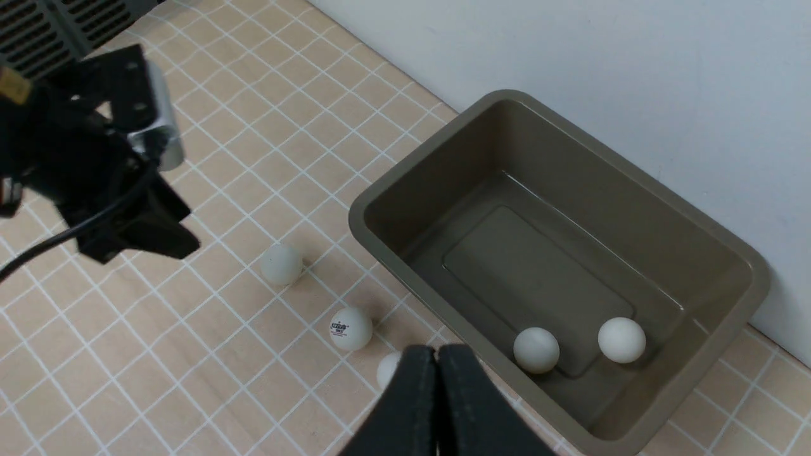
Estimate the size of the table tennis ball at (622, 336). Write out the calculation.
Actual size ≈ 4.0 cm
Edge pixels: (622, 317), (622, 363)
Size in pixels = 363 − 317 = 46 px
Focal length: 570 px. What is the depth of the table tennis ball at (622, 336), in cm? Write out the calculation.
Depth = focal length × actual size ÷ size in pixels = 570 × 4.0 ÷ 46 = 49.6 cm
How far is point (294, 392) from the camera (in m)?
0.524
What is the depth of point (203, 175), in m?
0.648
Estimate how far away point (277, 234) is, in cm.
60.7
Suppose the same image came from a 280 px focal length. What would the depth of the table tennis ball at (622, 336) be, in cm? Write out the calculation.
Depth = focal length × actual size ÷ size in pixels = 280 × 4.0 ÷ 46 = 24.3 cm
